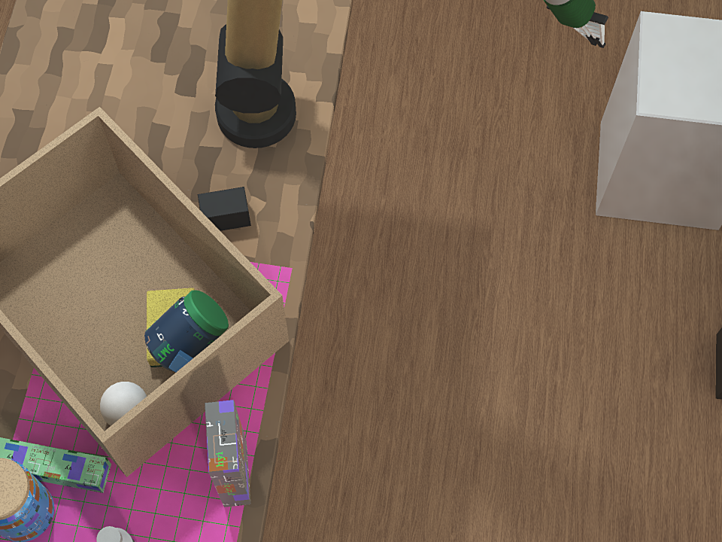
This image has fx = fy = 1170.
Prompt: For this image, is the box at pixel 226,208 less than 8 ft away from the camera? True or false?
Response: True

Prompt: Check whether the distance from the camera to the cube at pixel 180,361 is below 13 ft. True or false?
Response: True

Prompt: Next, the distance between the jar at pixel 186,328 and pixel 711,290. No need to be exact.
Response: Approximately 5 ft

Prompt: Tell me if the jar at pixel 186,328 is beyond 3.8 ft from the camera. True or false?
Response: True

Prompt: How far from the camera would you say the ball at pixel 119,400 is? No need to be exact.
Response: Approximately 5 ft

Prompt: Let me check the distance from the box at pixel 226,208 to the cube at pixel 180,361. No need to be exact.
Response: Approximately 1 ft

